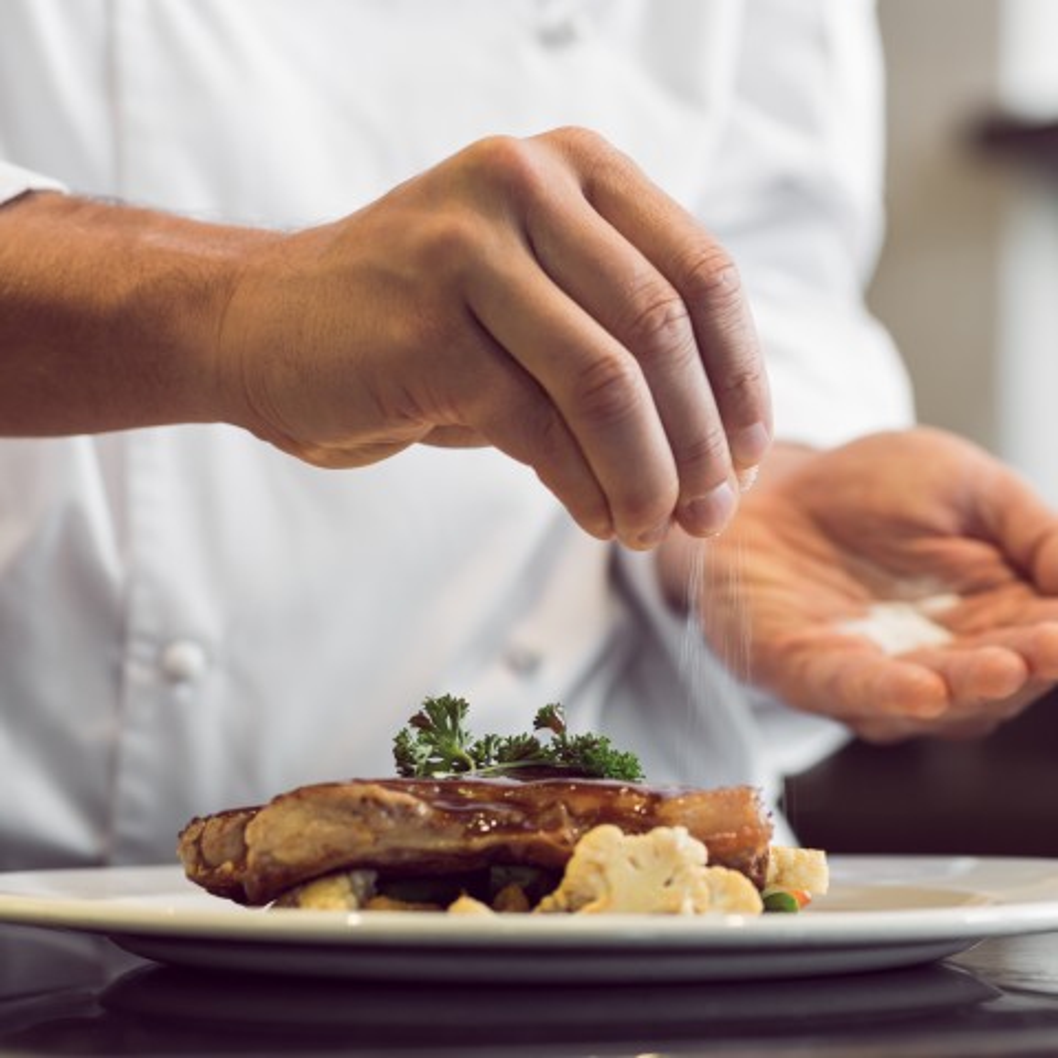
How long is the cauliflower floret seen at (649, 876)?
a: 4.8 centimeters b: 9.7 centimeters
a: 4.8 centimeters
Which is of larger size, the green garnish or the food on plate seen at (501, 836)?
a: the food on plate b: the green garnish
a: the food on plate
I need the length of the cooked steak.
a: 8.1 centimeters b: 15.4 centimeters
b: 15.4 centimeters
